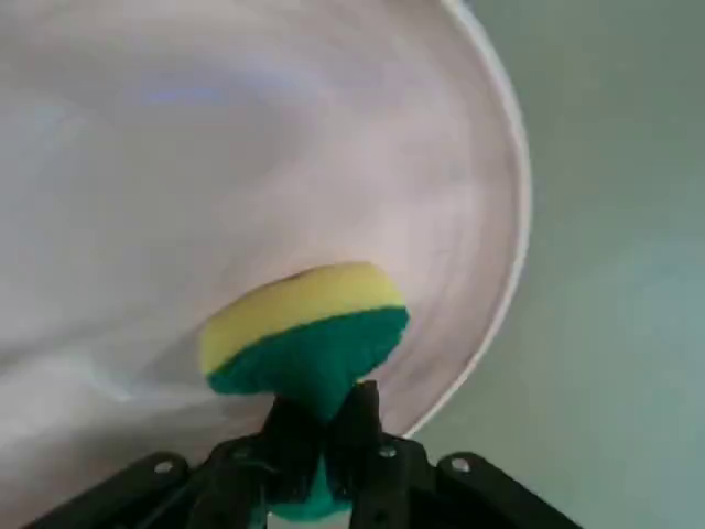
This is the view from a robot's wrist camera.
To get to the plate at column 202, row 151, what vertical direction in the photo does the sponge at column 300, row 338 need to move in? up
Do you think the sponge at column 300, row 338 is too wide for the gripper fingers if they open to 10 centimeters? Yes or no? no
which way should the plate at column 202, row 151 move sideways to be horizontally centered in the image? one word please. right
